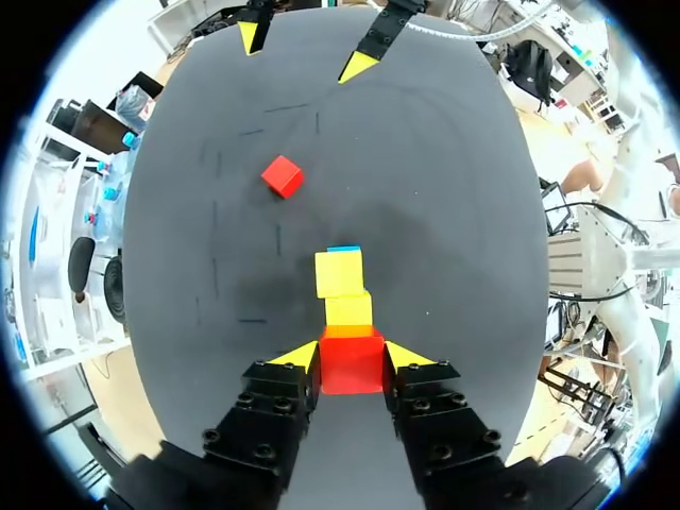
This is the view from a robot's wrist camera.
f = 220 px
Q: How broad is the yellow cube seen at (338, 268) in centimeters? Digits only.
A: 3
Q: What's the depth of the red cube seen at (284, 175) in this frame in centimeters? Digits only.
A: 21
